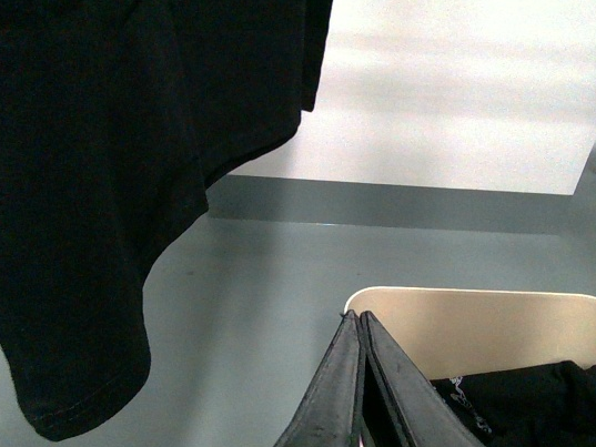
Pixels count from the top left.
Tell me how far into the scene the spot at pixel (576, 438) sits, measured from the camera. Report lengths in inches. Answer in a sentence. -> The estimated depth of the spot at pixel (576, 438) from the camera is 21 inches.
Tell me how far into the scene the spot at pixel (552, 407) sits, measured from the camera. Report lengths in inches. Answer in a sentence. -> The estimated depth of the spot at pixel (552, 407) from the camera is 23 inches.
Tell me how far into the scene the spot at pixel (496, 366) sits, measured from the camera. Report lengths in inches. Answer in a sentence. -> The estimated depth of the spot at pixel (496, 366) from the camera is 25 inches.
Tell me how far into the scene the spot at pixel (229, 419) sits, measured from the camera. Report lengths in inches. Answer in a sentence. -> The estimated depth of the spot at pixel (229, 419) from the camera is 26 inches.
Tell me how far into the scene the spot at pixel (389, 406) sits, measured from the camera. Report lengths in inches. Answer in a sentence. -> The estimated depth of the spot at pixel (389, 406) from the camera is 3 inches.
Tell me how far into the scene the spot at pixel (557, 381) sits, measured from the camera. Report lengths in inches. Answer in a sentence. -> The estimated depth of the spot at pixel (557, 381) from the camera is 23 inches.
